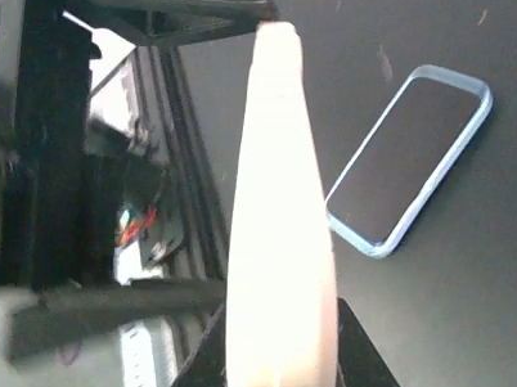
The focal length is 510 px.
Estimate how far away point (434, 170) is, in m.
0.377
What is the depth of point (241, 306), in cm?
6.8
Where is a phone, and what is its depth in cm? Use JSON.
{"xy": [441, 104], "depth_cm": 39.6}
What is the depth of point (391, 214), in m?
0.384
